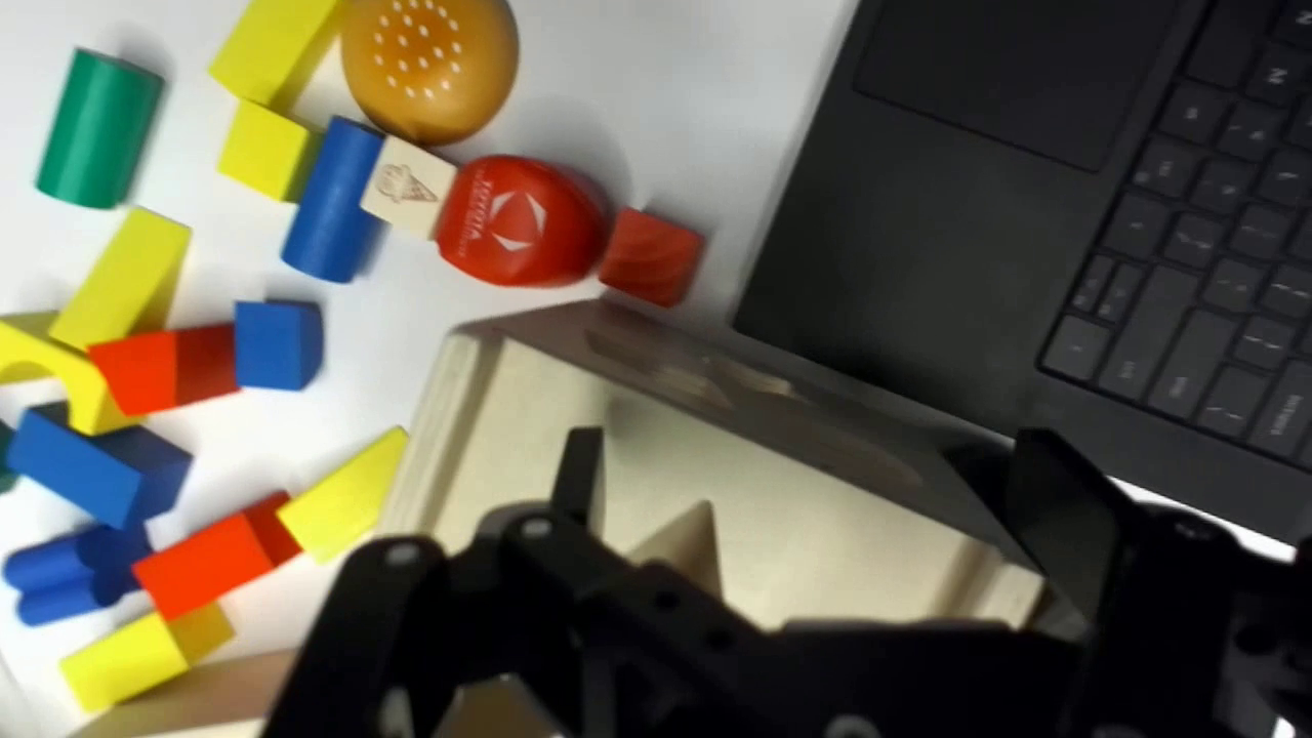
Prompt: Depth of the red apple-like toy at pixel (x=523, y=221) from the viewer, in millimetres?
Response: Roughly 256 mm

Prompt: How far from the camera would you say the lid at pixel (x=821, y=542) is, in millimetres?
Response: Roughly 164 mm

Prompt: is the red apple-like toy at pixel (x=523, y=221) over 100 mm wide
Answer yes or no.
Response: No

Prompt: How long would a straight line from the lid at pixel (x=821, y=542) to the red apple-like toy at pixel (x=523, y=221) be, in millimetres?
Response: Roughly 151 mm

